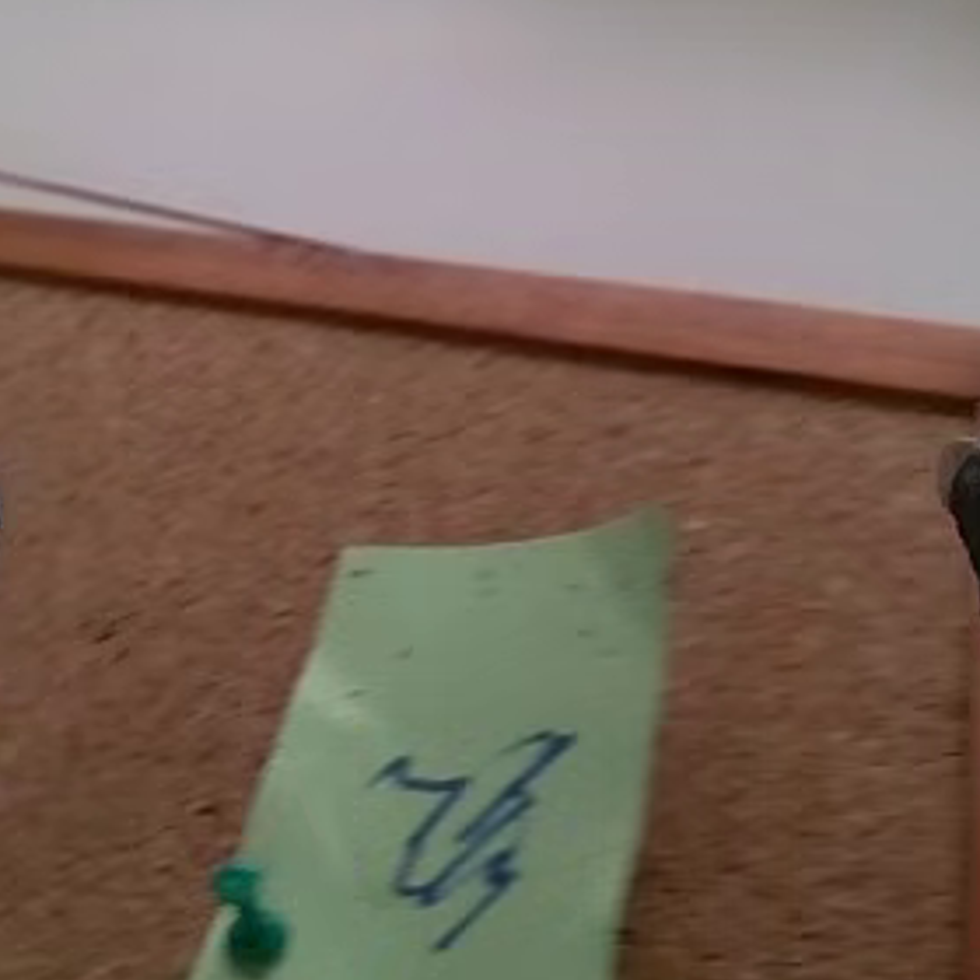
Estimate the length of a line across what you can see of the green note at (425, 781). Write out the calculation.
Physical span ≈ 4.9 cm
Edges: (270, 754), (645, 821)
Span in pixels = √((645 - 270)² + (821 - 754)²) = 381 px
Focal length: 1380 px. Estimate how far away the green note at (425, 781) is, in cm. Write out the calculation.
Distance = focal length × physical span / span in pixels = 1380 × 4.9 / 381 = 17.7 cm
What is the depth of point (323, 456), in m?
0.223
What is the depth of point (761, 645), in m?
0.187
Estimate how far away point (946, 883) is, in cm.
16.0
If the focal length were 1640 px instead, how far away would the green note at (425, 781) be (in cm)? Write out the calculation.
Distance = focal length × physical span / span in pixels = 1640 × 4.9 / 381 = 21.1 cm
